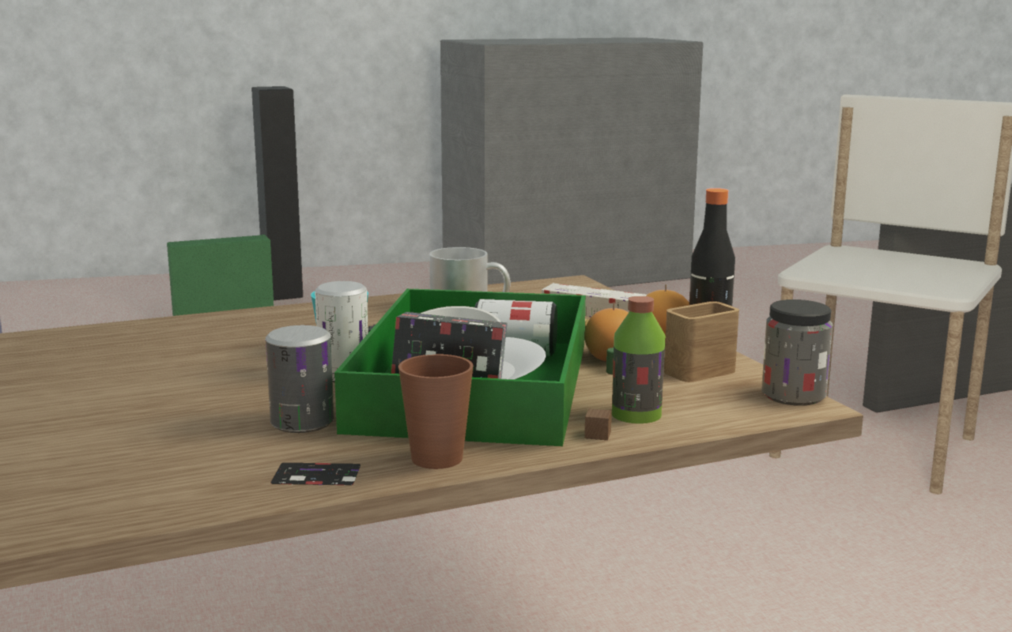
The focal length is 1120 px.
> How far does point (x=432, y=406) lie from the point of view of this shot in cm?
Approximately 116 cm.
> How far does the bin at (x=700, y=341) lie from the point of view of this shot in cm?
Approximately 145 cm.
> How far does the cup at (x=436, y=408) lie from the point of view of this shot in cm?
Approximately 116 cm.
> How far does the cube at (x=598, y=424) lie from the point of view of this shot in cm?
Approximately 127 cm.
